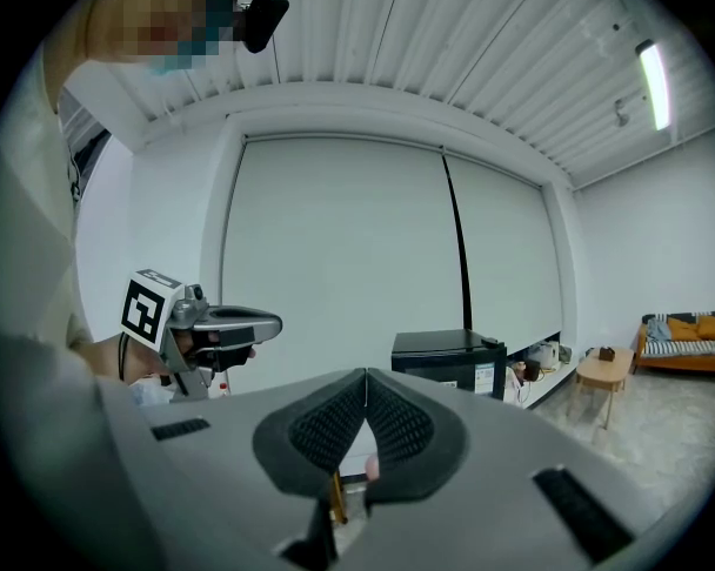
Query: Find the real distance, not the image one, between the spot at pixel [368, 304] and the spot at pixel [440, 138]. Answer in metres. A rough figure will do. Number only.
Result: 1.63
Query: Taking the spot at pixel [472, 355] as the closer one, how much farther is the spot at pixel [345, 269]? Answer in metres. A rough figure will do. Number only.
Result: 0.68
Query: Report the depth value at the spot at pixel [368, 304]. Answer in metres. A rough figure will do. Number only.
Result: 1.17
Query: For this image, determine the depth of the spot at pixel [386, 244]. Answer in metres. A rough figure will do. Number only.
Result: 1.22
Query: What's the range from the camera to the spot at pixel [322, 250]? Answer in metres. A rough figure will do. Number only.
Result: 1.16
Query: Along the viewing direction, how far away is the spot at pixel [440, 138]? Answer in metres. A rough figure will do. Number only.
Result: 1.25
Query: Can you tell how far the spot at pixel [408, 216] is from the camera? Answer in metres. A rough figure will do. Number only.
Result: 1.27
